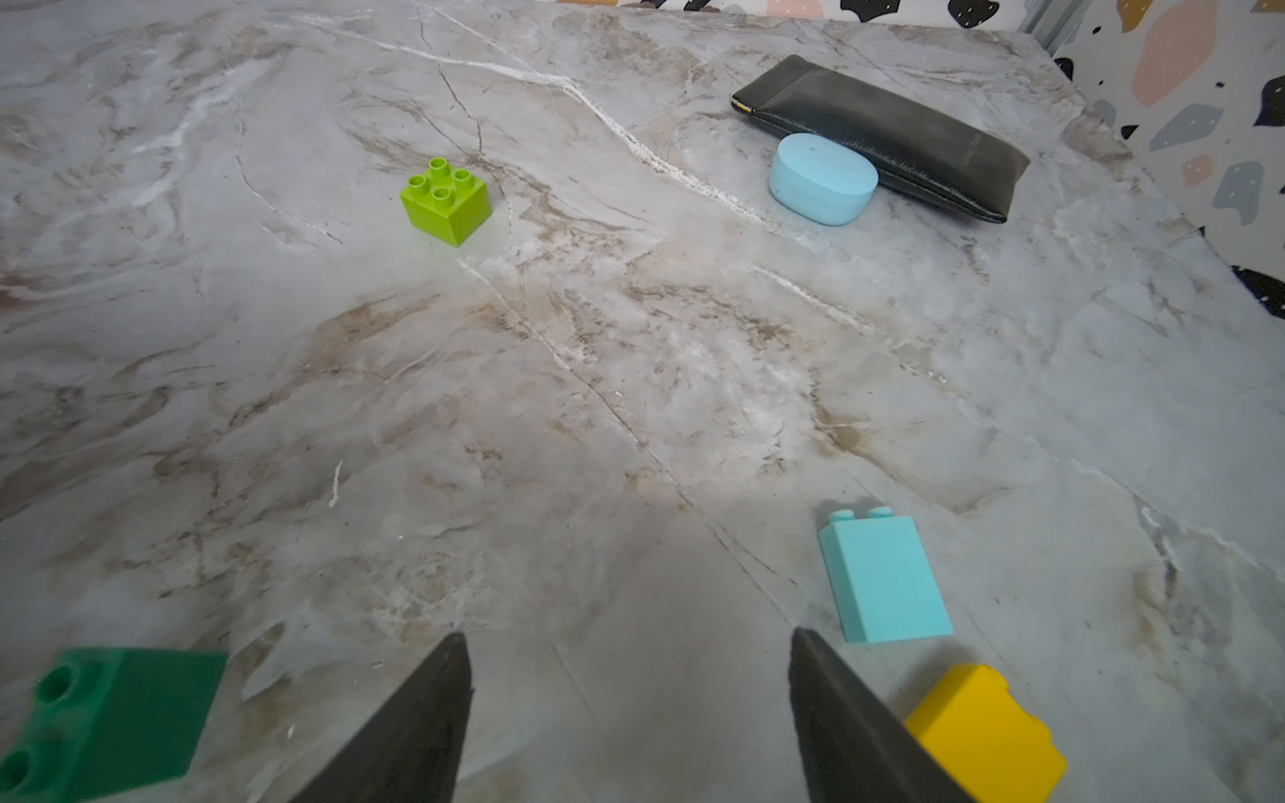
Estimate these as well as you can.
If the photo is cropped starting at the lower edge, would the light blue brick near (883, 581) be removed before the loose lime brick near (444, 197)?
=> yes
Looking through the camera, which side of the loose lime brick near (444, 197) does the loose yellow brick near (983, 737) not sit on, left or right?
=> left
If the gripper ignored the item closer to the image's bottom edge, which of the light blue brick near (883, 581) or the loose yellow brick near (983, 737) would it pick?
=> the light blue brick
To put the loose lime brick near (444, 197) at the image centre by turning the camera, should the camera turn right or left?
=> left
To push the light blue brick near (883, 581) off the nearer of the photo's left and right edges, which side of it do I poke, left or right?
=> left
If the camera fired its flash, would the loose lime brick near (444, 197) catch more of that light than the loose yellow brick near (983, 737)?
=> no
